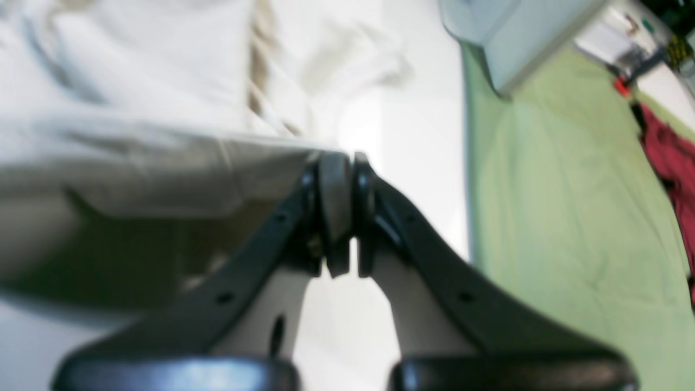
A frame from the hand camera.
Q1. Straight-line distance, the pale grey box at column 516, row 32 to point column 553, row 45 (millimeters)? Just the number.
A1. 59

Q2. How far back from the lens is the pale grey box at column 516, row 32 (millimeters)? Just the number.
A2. 367

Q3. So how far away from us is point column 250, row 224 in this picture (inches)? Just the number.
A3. 7.3

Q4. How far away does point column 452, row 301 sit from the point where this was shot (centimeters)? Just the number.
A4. 5.7

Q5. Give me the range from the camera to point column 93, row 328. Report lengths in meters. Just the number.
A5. 0.149

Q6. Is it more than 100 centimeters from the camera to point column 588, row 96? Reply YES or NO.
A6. NO

